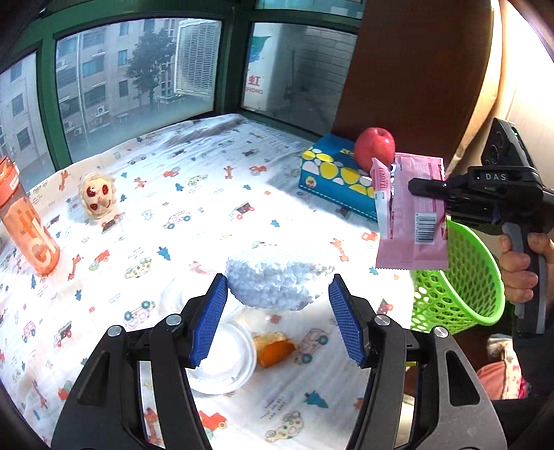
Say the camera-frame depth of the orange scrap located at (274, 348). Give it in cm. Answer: 20.0cm
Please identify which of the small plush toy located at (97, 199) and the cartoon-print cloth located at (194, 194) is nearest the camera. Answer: The small plush toy
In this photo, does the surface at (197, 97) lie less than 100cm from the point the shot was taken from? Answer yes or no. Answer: Yes
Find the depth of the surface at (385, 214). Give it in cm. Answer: 18.6cm
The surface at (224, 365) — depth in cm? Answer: 18.7cm
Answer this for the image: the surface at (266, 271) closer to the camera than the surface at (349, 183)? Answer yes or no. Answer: Yes
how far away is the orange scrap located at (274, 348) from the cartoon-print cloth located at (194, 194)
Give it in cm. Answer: 31.2cm
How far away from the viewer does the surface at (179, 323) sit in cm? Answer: 6.8cm
